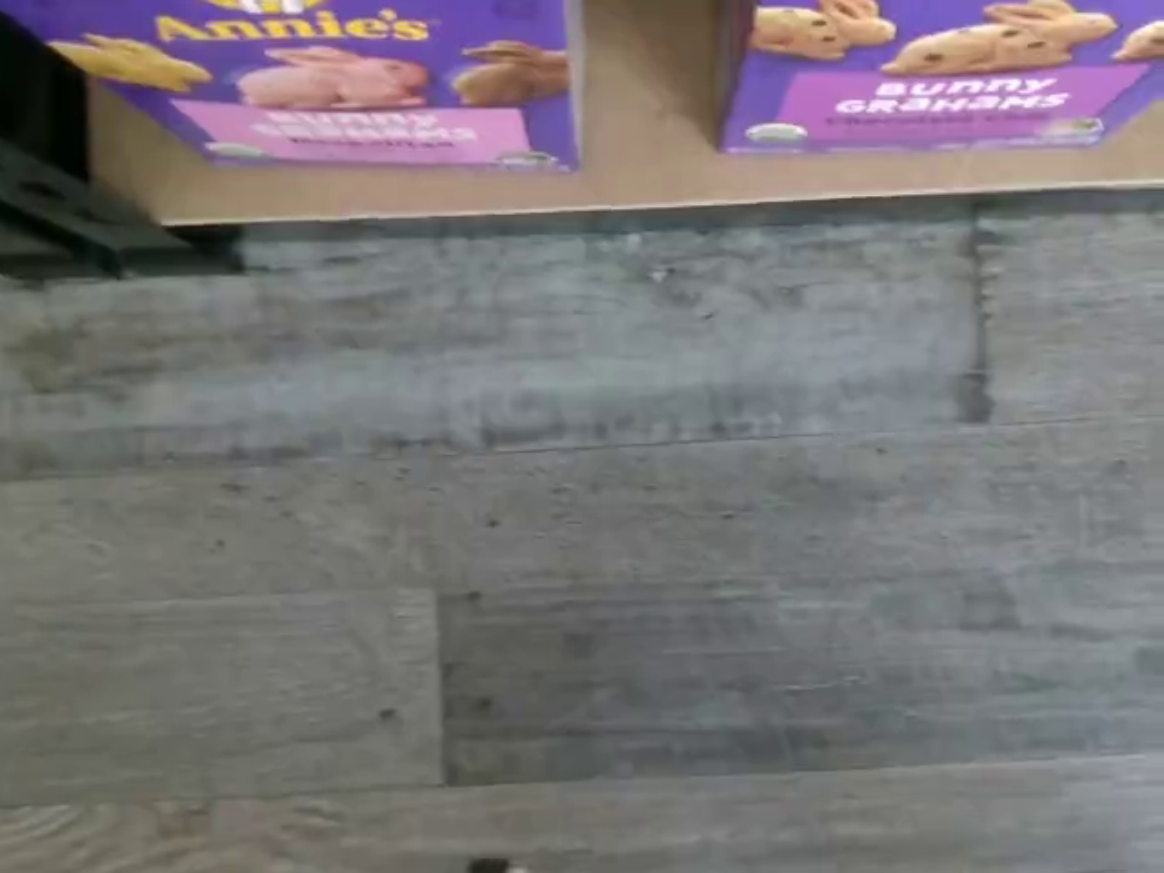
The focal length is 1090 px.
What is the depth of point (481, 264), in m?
0.484
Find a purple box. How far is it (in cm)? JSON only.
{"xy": [426, 82], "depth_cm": 30.6}
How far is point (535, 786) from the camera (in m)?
0.471
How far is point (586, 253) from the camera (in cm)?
48.2
